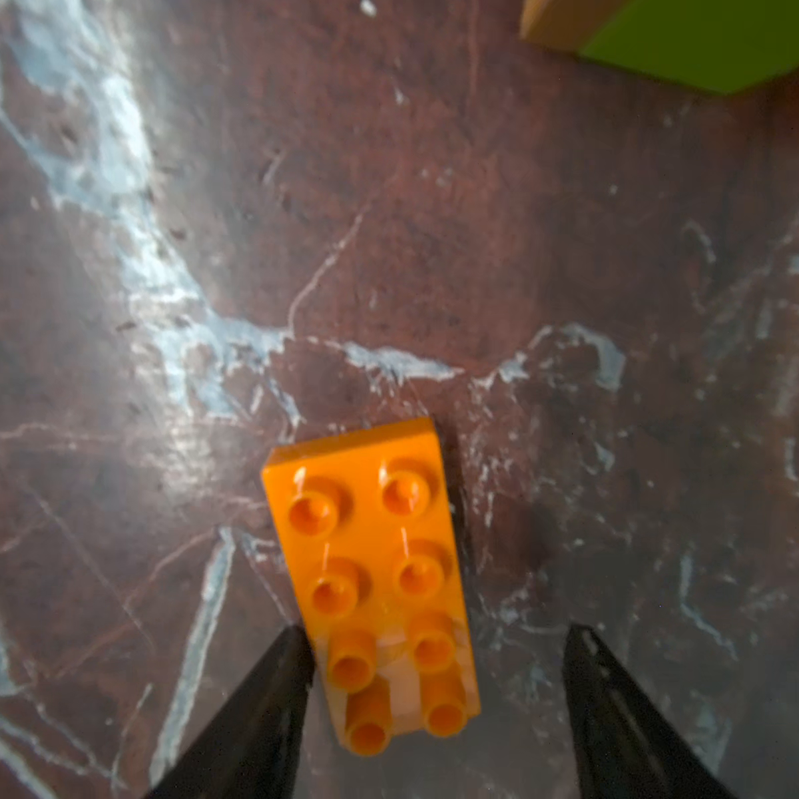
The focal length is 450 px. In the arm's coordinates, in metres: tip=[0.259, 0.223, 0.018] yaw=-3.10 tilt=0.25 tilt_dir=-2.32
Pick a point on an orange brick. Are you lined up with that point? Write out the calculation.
Orange brick: pixel (373, 554)
Going straight down, the gripper lands at: (437, 649)
Error right in the picture ≈ -0.013 m
Error up in the picture ≈ 0.026 m
Picture right, in the arm's axes = (cos(yaw), sin(yaw)) = (cos(-3.10), sin(-3.10)) = (-0.999, -0.042)
Picture up, in the arm's axes = (-sin(yaw), cos(yaw)) = (0.042, -0.999)
Move = error right × picture right + error up × picture up = -0.013 × (-0.999, -0.042) + 0.026 × (0.042, -0.999) = (0.014, -0.025) m
New position = tip + move = (0.259, 0.223) + (0.014, -0.025) = (0.273, 0.198) m
Distance to move = √(0.014² + (-0.025)²) = 0.029 m
Lined up (within 0.02 m)? 0.029 ≥ 0.02, so no
